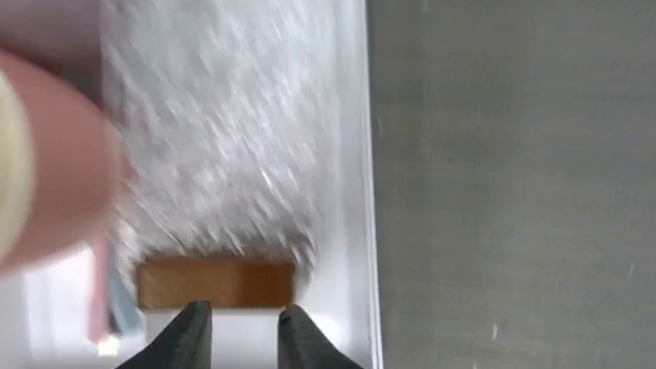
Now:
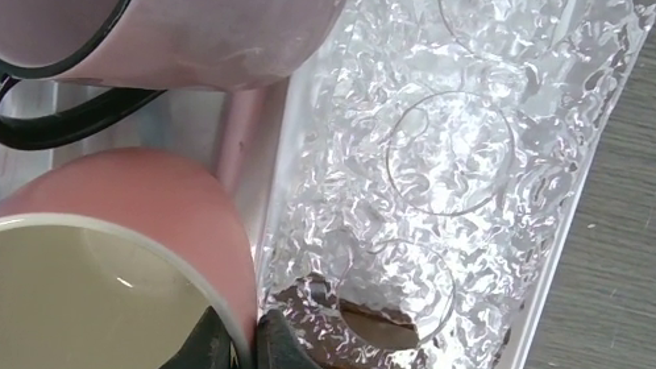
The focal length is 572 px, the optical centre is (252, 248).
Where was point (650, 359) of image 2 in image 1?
[517, 126]
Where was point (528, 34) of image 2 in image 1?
out of view
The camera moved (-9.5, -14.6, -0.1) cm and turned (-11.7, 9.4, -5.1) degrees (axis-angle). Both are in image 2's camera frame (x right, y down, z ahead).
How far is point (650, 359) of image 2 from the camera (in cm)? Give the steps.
Same point in image 1: (517, 126)
Lens distortion: small
Corrected for the turn = (517, 126) rotated by (11.7, -9.4, 5.1) degrees = (437, 29)
Parallax in y = 29 − 359 = -330 px
Pixels from centre = 29 − 248 = -219 px
Depth = (focal length × move down − pixels from centre × move ahead) / parallax = (572 × (-14.6) − (-219) × (-0.1)) / (-330) = (-8351.2 − 21.9) / (-330) = -8373.1 / (-330) = 25.4 cm
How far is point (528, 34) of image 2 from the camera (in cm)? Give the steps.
Same point in image 1: out of view, so can't triangulate
Depth ≈ 15.2 cm
